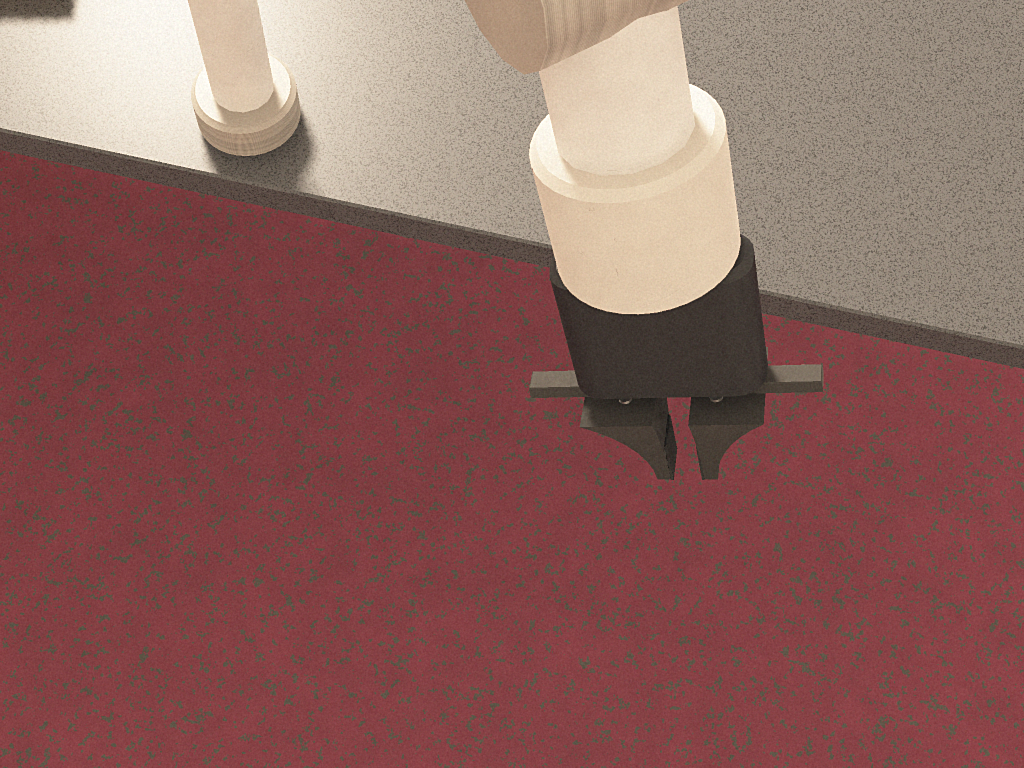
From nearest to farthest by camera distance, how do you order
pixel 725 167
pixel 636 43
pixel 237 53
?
1. pixel 636 43
2. pixel 725 167
3. pixel 237 53

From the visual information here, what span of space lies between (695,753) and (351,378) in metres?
0.64

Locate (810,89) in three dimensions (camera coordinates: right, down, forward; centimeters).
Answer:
(22.7, -22.4, 109.1)

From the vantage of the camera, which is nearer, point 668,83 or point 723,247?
point 668,83

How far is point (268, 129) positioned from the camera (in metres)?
1.03

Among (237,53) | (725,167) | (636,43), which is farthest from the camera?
(237,53)

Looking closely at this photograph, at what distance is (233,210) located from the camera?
1.98m

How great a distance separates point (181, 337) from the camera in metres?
1.89

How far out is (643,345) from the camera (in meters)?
0.51

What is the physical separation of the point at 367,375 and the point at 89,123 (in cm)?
83.7

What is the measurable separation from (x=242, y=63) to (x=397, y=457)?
895mm

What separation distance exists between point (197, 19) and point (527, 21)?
61.2 centimetres

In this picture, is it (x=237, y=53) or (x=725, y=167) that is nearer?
(x=725, y=167)

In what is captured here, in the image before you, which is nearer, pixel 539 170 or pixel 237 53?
pixel 539 170

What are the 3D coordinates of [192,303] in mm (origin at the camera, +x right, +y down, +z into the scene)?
(-426, -107, 1911)

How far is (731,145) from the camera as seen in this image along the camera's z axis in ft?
3.50

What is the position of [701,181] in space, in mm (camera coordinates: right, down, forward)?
(58, -62, 441)

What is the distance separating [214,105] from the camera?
1.03 m

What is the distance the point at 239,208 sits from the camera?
6.492 ft

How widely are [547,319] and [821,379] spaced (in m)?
1.39

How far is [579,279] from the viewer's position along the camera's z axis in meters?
0.47

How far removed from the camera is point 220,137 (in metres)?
1.03

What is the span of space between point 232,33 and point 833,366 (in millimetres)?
1139
